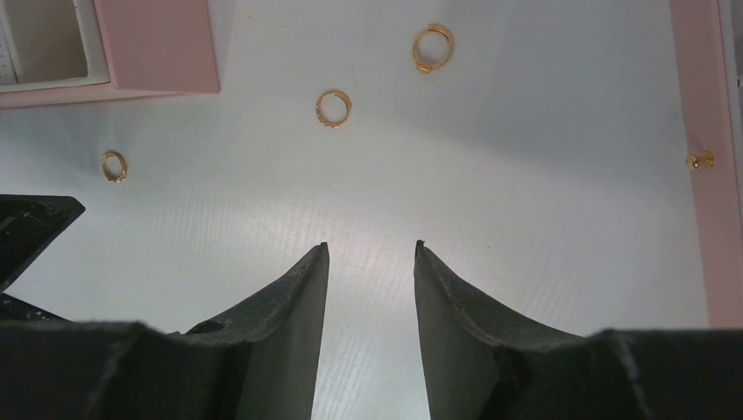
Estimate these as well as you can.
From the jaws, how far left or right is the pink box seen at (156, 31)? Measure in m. Left: 0.108 metres.
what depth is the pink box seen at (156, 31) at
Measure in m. Approx. 0.188 metres.
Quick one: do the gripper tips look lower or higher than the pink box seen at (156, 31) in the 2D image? Lower.
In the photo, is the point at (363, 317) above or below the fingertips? Below.
